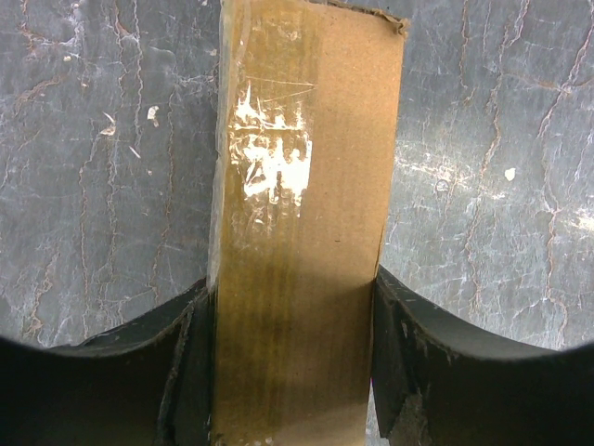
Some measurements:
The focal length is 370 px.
**Say the depth of the express box @ (297, 233). (in inches)**
roughly 4.3 inches

**Quick one: how much further out is point (332, 168) than point (458, 325) in inches?**
roughly 1.1 inches

**i need the depth for point (357, 343)
(in inches)**
roughly 4.6 inches

**Calculate the distance from the express box @ (297, 233) to point (507, 139). (in inches)**
roughly 6.3 inches

**What distance separates point (507, 139) from the camera in inches?**
roughly 8.1 inches

